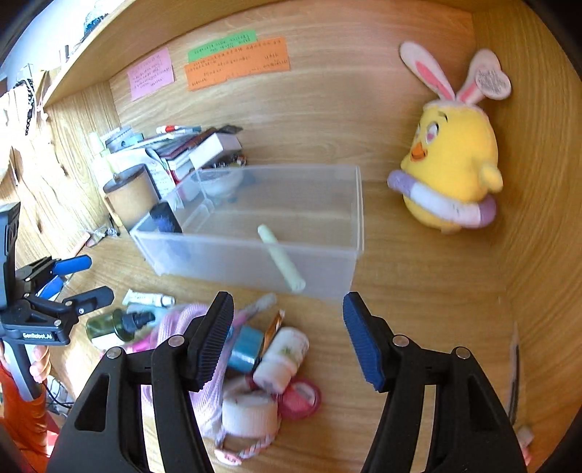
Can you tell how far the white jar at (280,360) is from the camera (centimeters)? Roughly 14.6 centimetres.
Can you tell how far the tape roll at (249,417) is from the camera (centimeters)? Roughly 11.2 centimetres.
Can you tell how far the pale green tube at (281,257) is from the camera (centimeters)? Roughly 18.9 centimetres.
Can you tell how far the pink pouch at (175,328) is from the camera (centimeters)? Roughly 16.8 centimetres.
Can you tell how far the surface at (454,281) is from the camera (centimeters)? Roughly 20.3 centimetres.
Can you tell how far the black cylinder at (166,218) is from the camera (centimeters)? Roughly 22.2 centimetres.
